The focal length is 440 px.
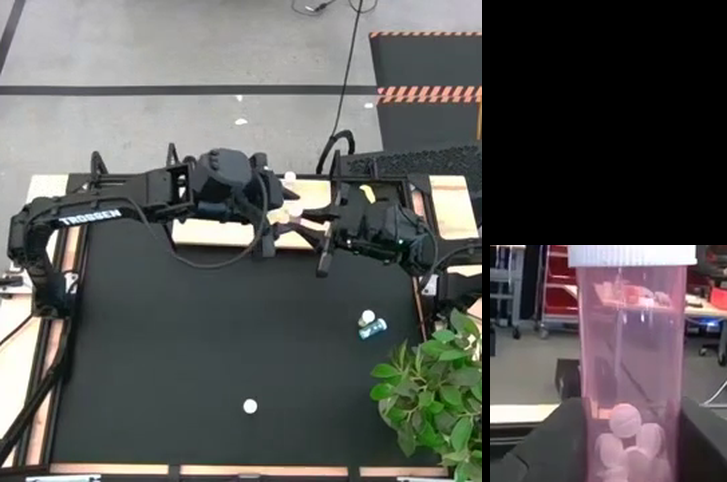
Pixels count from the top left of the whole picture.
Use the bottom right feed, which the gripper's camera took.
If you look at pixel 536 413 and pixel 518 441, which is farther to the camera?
pixel 536 413

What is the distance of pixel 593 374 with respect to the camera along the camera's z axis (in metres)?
0.092

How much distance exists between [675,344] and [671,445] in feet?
0.073

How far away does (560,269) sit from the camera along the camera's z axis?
4581mm

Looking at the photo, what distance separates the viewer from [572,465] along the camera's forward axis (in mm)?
75

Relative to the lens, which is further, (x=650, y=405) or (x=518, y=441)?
(x=518, y=441)

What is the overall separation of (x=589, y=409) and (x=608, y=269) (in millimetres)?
30

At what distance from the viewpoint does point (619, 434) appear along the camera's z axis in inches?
3.67

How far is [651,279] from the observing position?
85mm

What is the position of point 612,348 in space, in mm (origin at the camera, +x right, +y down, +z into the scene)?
(1, -3, 89)

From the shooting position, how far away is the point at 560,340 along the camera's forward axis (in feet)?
14.951

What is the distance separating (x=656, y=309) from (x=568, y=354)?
4.065 m

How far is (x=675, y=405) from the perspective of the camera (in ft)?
0.313

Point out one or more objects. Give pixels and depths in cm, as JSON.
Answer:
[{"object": "pink medicine bottle", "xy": [631, 379], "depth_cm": 9.0}]

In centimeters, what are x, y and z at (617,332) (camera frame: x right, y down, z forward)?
(0.2, -0.6, 8.8)

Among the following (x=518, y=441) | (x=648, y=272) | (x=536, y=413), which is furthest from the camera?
(x=536, y=413)

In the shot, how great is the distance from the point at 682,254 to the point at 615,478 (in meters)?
0.049

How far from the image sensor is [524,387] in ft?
10.481
